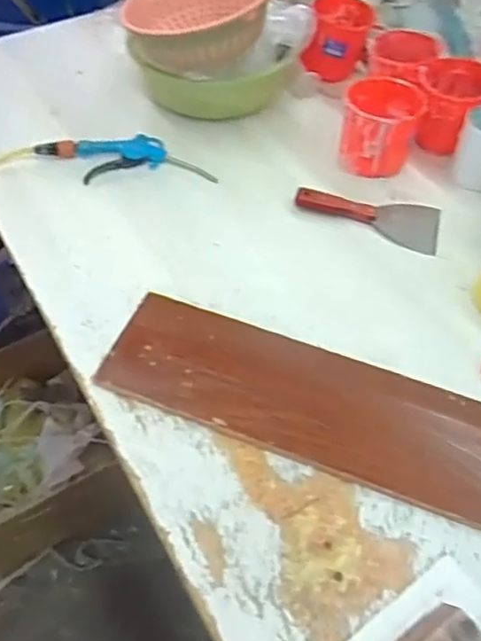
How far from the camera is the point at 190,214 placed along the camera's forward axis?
37.41 inches

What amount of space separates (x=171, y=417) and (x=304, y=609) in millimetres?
242

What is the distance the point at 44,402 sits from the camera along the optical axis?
1505 millimetres

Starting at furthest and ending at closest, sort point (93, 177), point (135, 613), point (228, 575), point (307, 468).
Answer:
1. point (135, 613)
2. point (93, 177)
3. point (307, 468)
4. point (228, 575)

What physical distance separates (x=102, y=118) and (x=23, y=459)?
79.4 cm

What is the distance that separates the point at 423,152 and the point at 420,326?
1.206 ft

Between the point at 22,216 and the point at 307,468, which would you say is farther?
the point at 22,216

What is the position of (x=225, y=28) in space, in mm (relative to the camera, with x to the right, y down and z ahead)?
(-22, -431, 940)

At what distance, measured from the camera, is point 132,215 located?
3.101ft

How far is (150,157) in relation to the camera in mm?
1026

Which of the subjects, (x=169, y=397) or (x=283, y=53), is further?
(x=283, y=53)

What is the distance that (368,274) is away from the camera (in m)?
0.880

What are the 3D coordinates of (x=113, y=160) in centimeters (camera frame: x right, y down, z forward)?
(-20.1, -25.5, 101.4)

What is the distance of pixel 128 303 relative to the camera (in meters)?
0.840

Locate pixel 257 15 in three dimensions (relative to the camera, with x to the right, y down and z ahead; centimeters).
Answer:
(2.5, -45.1, 94.0)

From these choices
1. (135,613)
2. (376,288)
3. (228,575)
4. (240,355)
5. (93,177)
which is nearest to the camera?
(228,575)

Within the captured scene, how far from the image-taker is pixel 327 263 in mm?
888

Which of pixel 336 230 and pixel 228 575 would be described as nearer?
pixel 228 575

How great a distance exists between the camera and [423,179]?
1.018 meters

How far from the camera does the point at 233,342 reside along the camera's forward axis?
0.795 metres

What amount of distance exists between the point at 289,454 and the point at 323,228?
357 millimetres

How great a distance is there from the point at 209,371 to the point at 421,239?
1.259ft

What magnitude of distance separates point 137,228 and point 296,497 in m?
0.451
